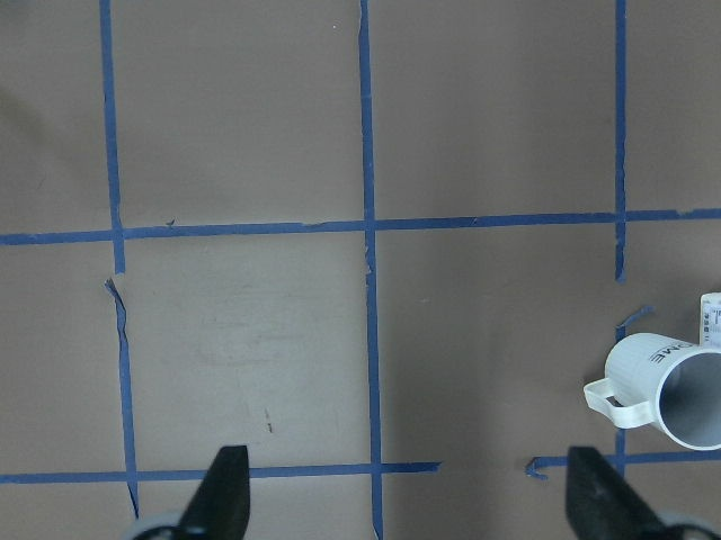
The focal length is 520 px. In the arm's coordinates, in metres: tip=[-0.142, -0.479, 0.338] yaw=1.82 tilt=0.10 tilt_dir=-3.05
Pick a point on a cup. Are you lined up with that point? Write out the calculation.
Cup: pixel (676, 388)
Going straight down, the gripper lands at: (374, 326)
Gap right in the picture ≈ 0.289 m
Gap up in the picture ≈ -0.064 m
Picture right, in the arm's axes = (cos(yaw), sin(yaw)) = (cos(1.82), sin(1.82)) = (-0.247, 0.969)
Picture up, in the arm's axes = (-sin(yaw), cos(yaw)) = (-0.969, -0.247)
Move = gap right × picture right + gap up × picture up = 0.289 × (-0.247, 0.969) + (-0.064) × (-0.969, -0.247) = (-0.009, 0.296) m
New position = tip + move = (-0.142, -0.479) + (-0.009, 0.296) = (-0.151, -0.183) m
Length of the move = √((-0.009)² + 0.296²) = 0.296 m
Lined up (within 0.02 m)? 0.296 ≥ 0.02, so no
